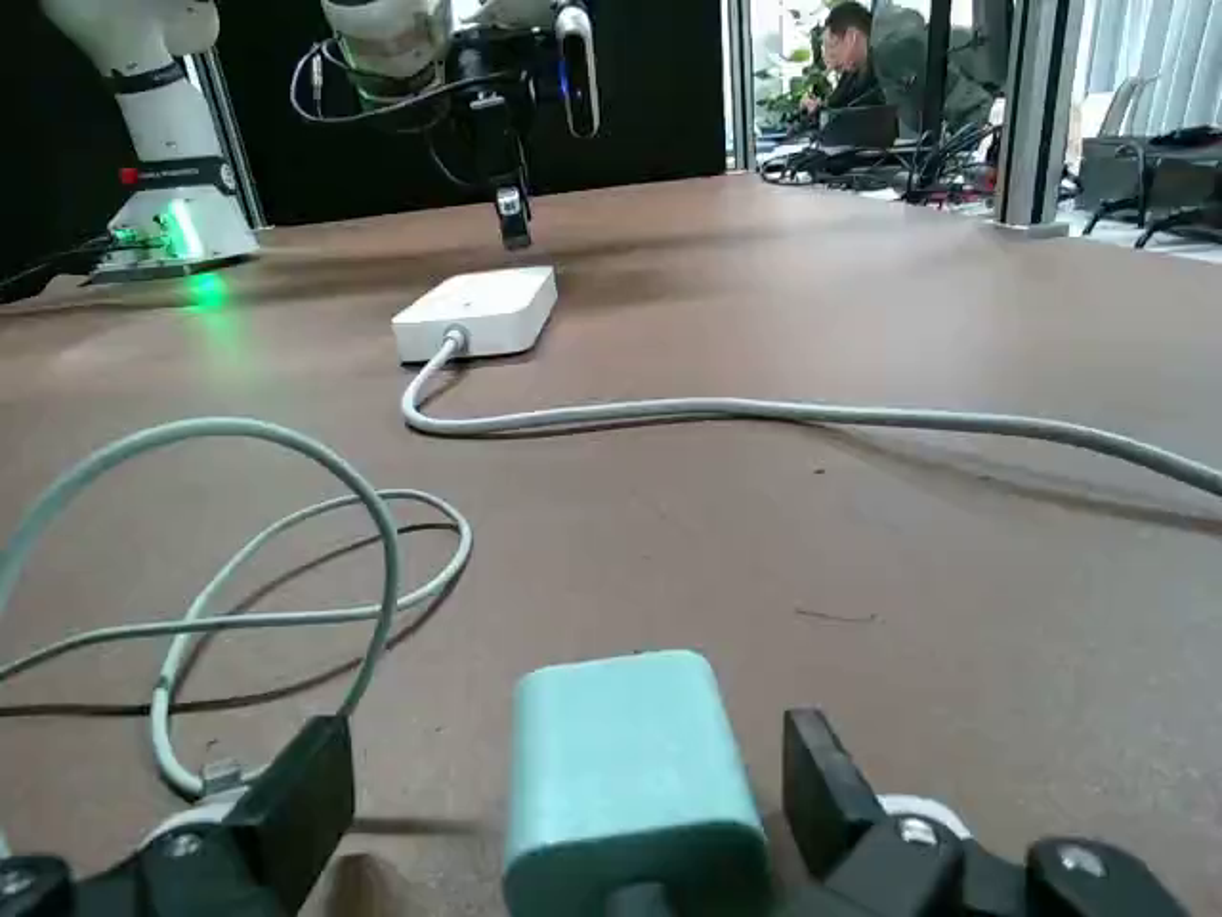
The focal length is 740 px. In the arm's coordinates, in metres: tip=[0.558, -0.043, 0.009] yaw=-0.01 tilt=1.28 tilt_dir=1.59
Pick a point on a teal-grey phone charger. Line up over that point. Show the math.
Teal-grey phone charger: pixel (631, 791)
Where the gripper would land: (572, 720)
Offset right in the image ≈ 0.013 m
Offset up in the image ≈ -0.034 m
Image right, in the arm's axes = (cos(yaw), sin(yaw)) = (cos(-0.01), sin(-0.01)) = (1.000, -0.010)
Image up, in the arm's axes = (-sin(yaw), cos(yaw)) = (0.010, 1.000)
Move = offset right × image right + offset up × image up = 0.013 × (1.000, -0.010) + (-0.034) × (0.010, 1.000) = (0.013, -0.034) m
New position = tip + move = (0.558, -0.043) + (0.013, -0.034) = (0.571, -0.077) m
Distance to move = √(0.013² + (-0.034)²) = 0.036 m
Lined up before the move (within 0.02 m)? 0.036 ≥ 0.02, so no
